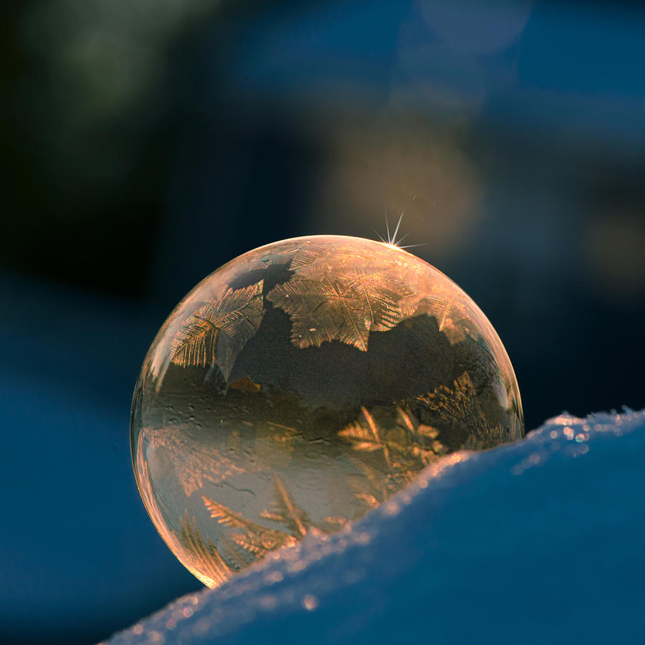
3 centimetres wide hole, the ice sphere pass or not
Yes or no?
No.

